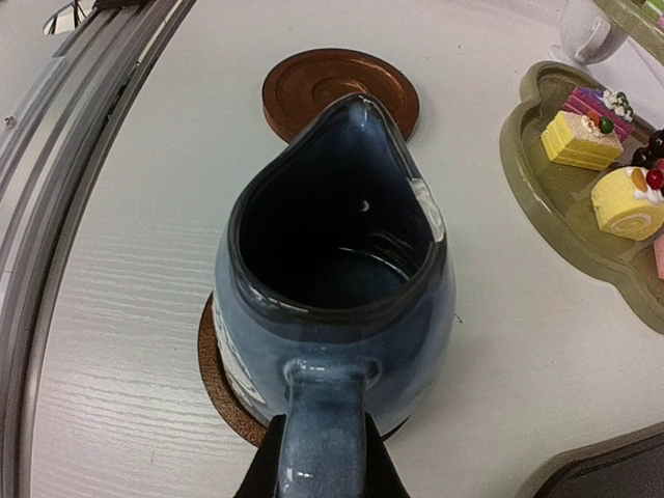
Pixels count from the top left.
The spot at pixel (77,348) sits 154 millimetres from the camera.
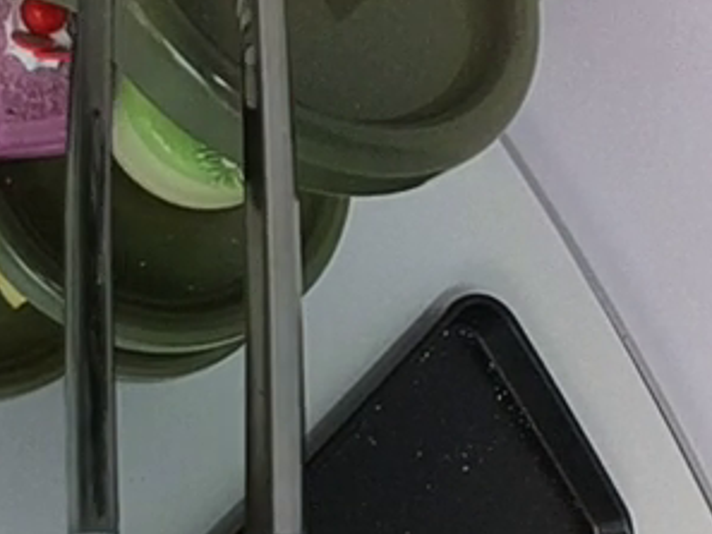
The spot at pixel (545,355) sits 566 millimetres from the camera.
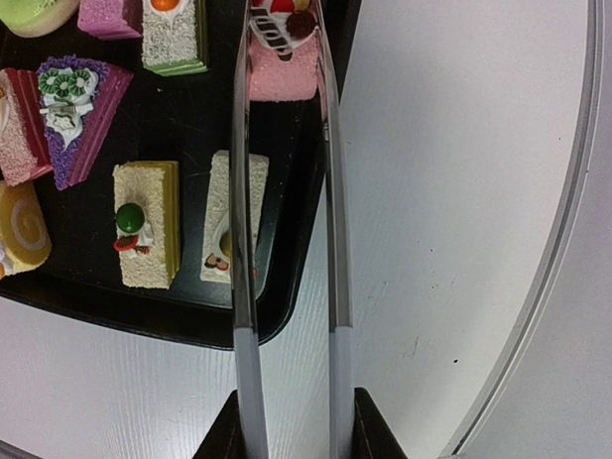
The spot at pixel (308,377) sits 235 millimetres from the camera.
